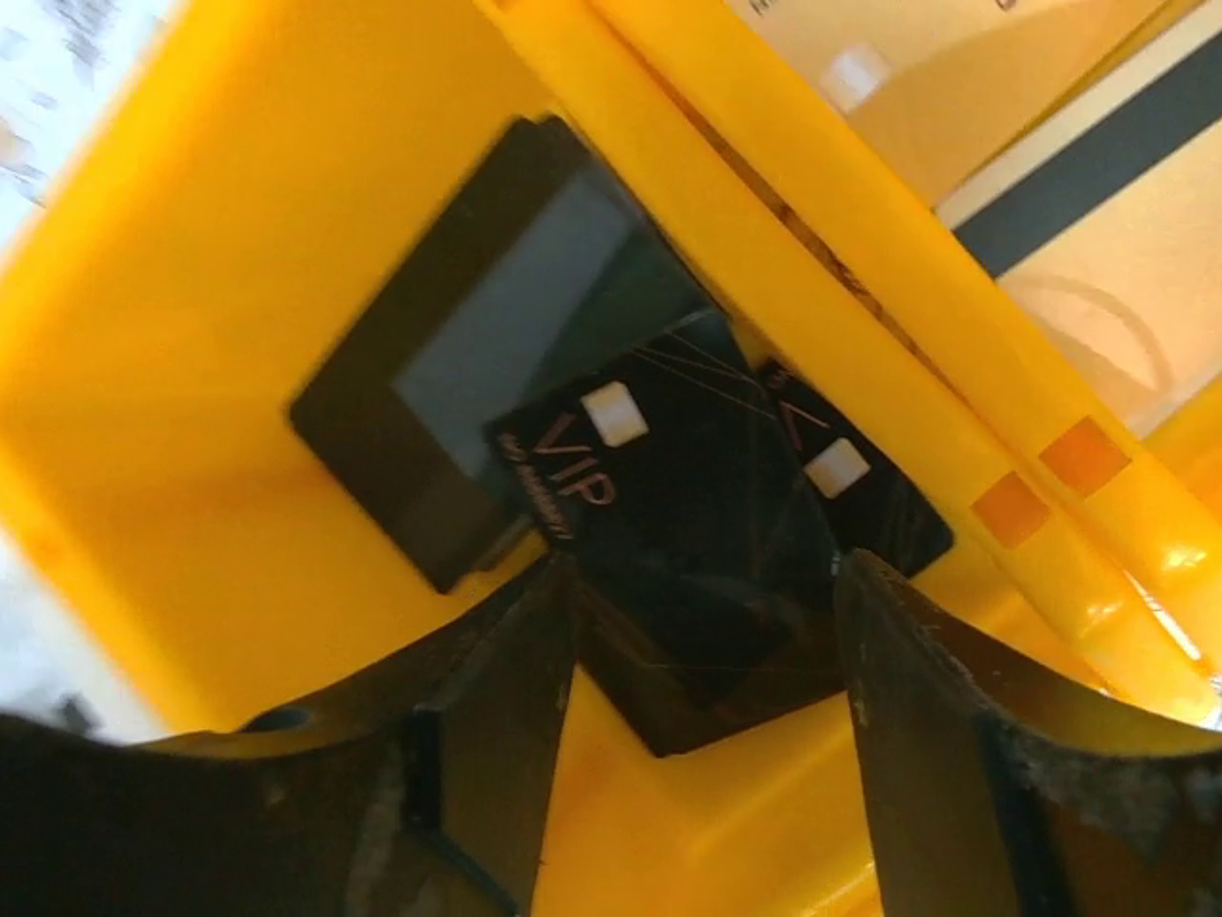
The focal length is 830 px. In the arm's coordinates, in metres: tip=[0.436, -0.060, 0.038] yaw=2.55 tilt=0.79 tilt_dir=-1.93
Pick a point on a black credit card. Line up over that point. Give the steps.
Black credit card: pixel (665, 491)
Where the gripper would land: (713, 562)
Offset right in the image ≈ -0.009 m
Offset up in the image ≈ 0.013 m
Image right, in the arm's axes = (cos(yaw), sin(yaw)) = (cos(2.55), sin(2.55)) = (-0.830, 0.558)
Image up, in the arm's axes = (-sin(yaw), cos(yaw)) = (-0.558, -0.830)
Move = offset right × image right + offset up × image up = -0.009 × (-0.830, 0.558) + 0.013 × (-0.558, -0.830) = (0.000, -0.016) m
Target = tip + move = (0.436, -0.060) + (0.000, -0.016) = (0.436, -0.076) m
Length of the move = √(0.000² + (-0.016)²) = 0.016 m
Lined up to begin with (within 0.02 m)? 0.016 < 0.02, so yes
